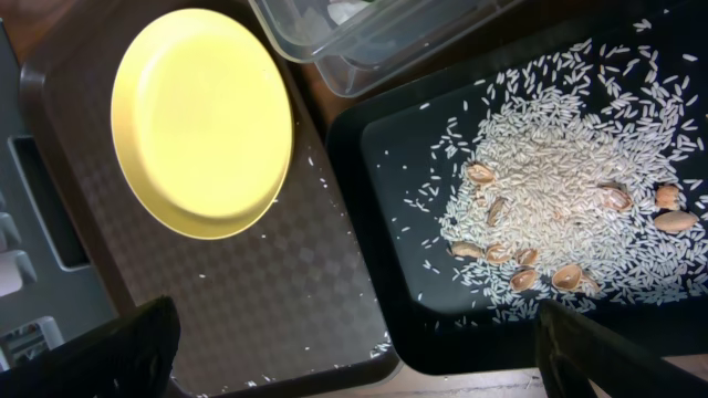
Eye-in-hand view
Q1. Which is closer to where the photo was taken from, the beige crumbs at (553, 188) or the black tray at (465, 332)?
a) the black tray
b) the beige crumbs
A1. b)

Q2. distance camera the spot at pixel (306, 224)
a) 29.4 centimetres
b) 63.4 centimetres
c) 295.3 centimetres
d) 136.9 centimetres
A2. a)

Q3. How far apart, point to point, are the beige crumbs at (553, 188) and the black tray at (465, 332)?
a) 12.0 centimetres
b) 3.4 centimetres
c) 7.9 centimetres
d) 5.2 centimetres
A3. a)

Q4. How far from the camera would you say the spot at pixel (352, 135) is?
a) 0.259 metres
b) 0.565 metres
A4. a)

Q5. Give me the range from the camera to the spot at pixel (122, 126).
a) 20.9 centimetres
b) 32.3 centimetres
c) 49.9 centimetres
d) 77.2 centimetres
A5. b)

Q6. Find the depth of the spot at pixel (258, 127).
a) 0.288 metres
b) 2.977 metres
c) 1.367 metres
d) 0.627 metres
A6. a)

